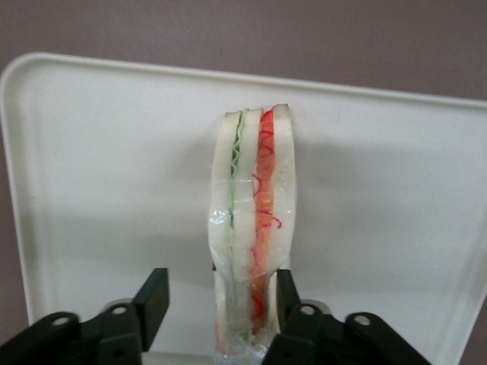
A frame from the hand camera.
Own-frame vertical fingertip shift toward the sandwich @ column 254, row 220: up
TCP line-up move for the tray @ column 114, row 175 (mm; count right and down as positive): -86, -50
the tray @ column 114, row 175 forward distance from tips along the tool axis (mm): 68
